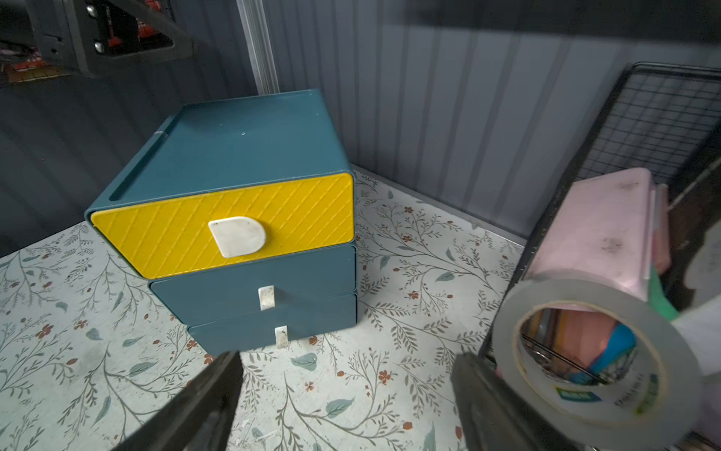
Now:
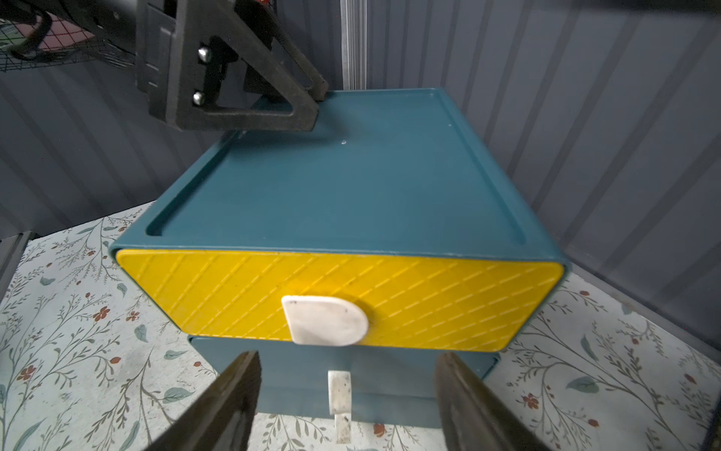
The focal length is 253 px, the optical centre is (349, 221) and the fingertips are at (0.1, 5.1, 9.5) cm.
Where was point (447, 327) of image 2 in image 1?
[315, 228]
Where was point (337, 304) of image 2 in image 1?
[243, 220]
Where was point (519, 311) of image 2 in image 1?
[346, 207]
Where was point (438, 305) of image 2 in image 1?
[303, 213]
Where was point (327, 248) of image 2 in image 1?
[229, 186]
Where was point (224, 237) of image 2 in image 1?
[165, 194]
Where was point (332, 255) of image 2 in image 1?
[233, 190]
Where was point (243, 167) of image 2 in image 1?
[173, 153]
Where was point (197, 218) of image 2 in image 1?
[145, 186]
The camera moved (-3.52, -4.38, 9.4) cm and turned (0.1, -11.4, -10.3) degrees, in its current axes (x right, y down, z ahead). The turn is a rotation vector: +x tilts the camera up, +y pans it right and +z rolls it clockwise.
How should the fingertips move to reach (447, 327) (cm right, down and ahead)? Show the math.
In image 1: (315, 228)
Lens distortion: small
With the camera's turn undone = (315, 228) rotated by (-0.1, 11.4, 10.3) degrees = (365, 227)
Parallax in y = 227 − 327 = -100 px
Pixels from centre = 227 − 221 = 6 px
Depth = (focal length × move down − pixels from centre × move ahead) ÷ parallax = (253 × (-4.38) − 6 × 9.4) ÷ (-100) = (-1108.14 − 56.4) ÷ (-100) = -1164.54 ÷ (-100) = 11.6 cm
Right of the camera ≈ 4.5 cm
Down from the camera ≈ 4.6 cm
From the fingertips = (right, down, depth) − fingertips = (4.5, 4.6, 11.6) − (0.1, 5.1, 9.5) = (4.4, -0.5, 2.1) cm
Would closing now pinch that exact spot? no
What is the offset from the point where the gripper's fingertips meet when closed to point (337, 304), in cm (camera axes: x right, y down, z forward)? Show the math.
In image 1: (243, 220)
Lens distortion: small
With the camera's turn undone = (243, 220) rotated by (-0.1, 11.4, 10.3) degrees = (300, 207)
Parallax in y = 207 − 304 = -97 px
Pixels from centre = 207 − 221 = -14 px
Depth = (focal length × move down − pixels from centre × move ahead) ÷ parallax = (253 × (-4.38) − (-14) × 9.4) ÷ (-97) = (-1108.14 − (-131.6)) ÷ (-97) = -976.54 ÷ (-97) = 10.1 cm
Right of the camera ≈ -0.5 cm
Down from the camera ≈ 3.1 cm
From the fingertips = (right, down, depth) − fingertips = (-0.5, 3.1, 10.1) − (0.1, 5.1, 9.5) = (-0.6, -2.0, 0.6) cm
Would closing now pinch that exact spot? maybe
